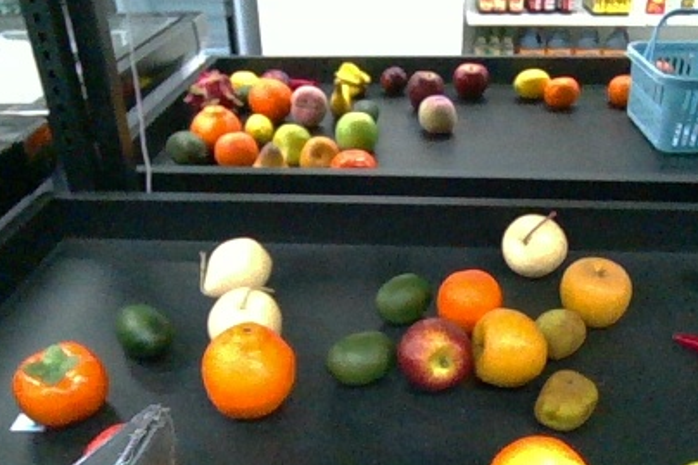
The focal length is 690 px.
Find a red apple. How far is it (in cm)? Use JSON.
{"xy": [434, 351], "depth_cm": 74.3}
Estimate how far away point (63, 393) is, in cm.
68.7
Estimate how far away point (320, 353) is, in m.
0.83
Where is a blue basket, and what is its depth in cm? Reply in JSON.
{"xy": [691, 90], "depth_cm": 136.8}
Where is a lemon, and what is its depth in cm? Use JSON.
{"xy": [508, 344], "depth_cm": 74.4}
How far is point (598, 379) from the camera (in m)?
0.78
